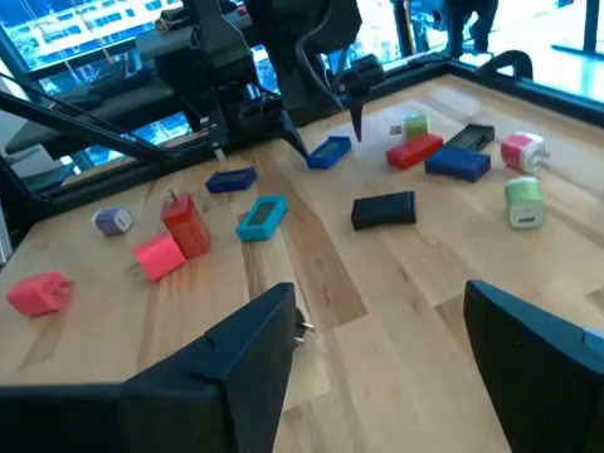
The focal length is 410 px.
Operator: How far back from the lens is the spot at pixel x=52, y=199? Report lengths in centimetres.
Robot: 69.3 cm or so.
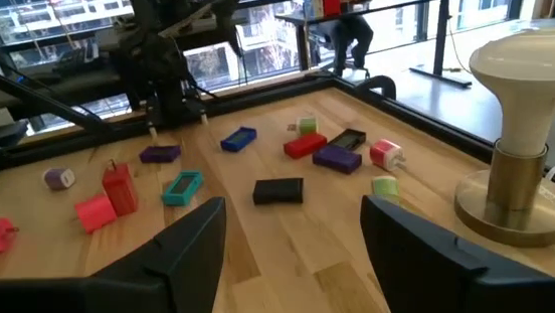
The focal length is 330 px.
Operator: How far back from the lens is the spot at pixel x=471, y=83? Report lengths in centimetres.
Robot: 302.1 cm or so.
